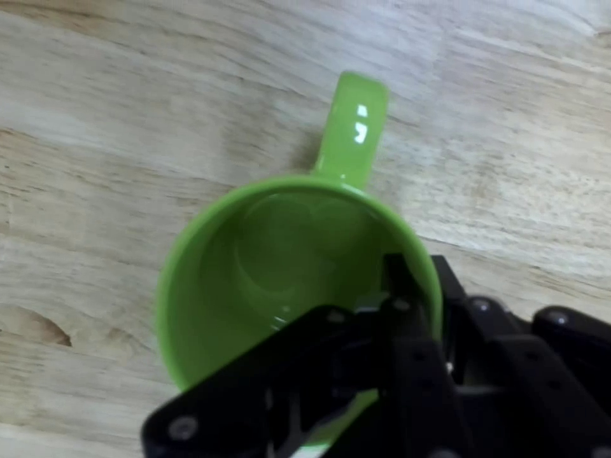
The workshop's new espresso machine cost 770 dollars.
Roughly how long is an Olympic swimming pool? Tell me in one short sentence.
An Olympic swimming pool is 50 metres long.
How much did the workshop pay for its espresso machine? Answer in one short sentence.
It cost 770 dollars.
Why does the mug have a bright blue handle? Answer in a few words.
The handle is green, not blue.
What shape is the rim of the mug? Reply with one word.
Round
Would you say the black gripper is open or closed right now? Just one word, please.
Closed
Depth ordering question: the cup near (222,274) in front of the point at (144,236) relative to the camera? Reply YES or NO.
YES
